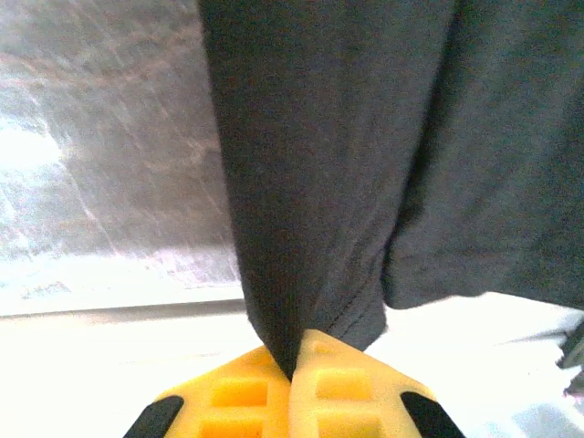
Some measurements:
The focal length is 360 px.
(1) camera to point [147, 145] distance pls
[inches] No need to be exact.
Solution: 4
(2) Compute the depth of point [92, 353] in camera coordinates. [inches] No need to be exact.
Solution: 5
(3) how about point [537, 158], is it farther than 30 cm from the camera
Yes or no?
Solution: no
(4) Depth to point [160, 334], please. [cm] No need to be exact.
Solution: 13
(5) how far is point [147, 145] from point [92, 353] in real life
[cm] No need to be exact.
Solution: 8
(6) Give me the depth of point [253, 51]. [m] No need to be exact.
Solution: 0.09
